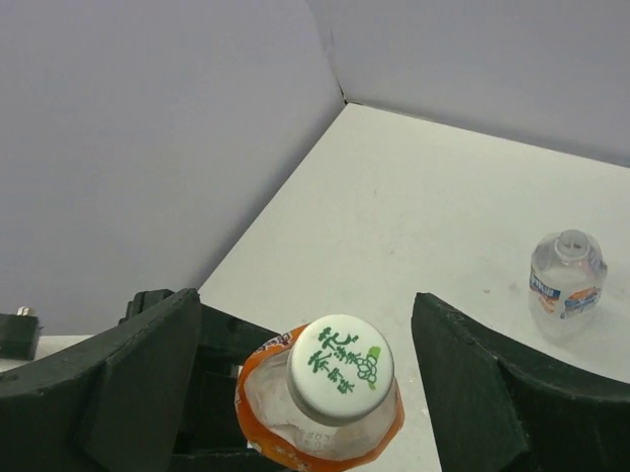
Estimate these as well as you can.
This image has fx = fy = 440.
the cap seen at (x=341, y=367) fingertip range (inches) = 1.3
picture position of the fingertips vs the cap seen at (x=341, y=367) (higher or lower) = higher
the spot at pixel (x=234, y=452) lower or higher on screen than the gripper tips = lower
